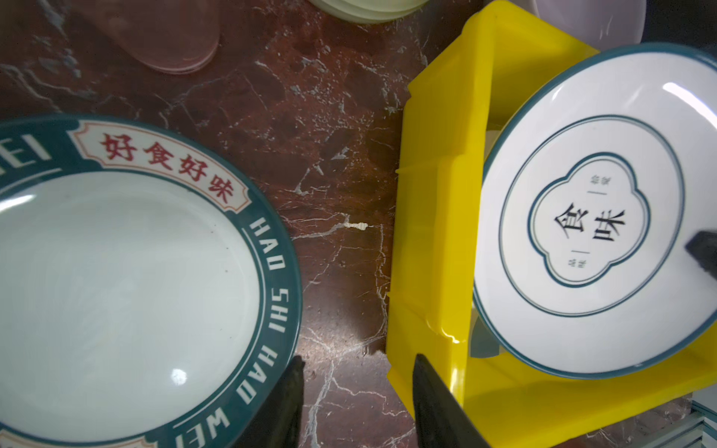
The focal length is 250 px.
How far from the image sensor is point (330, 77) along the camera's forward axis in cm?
19.9

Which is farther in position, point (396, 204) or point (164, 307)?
point (396, 204)

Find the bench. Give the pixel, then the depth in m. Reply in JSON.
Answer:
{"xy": [337, 154], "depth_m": 0.204}

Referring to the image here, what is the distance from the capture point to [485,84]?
5.11 inches

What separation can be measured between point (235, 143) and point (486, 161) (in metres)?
0.166

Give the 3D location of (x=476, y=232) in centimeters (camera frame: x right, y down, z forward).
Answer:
(6.2, 0.4, 13.2)

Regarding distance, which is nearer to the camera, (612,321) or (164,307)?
(164,307)

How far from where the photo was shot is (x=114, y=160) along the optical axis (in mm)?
141

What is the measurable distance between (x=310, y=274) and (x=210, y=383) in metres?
0.092

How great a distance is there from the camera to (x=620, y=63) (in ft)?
0.463

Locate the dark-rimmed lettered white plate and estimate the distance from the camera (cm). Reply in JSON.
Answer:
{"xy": [117, 270], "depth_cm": 14.9}

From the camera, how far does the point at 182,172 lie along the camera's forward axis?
0.495 ft

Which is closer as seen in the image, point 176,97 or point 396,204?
point 176,97

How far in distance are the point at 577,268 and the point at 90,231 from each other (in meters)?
0.312

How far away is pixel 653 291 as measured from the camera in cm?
18.4

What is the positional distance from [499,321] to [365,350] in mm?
113

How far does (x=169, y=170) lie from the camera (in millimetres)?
150

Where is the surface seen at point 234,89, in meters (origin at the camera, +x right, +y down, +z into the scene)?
(-0.087, -0.087, 0.176)

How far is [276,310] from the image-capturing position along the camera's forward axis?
172mm
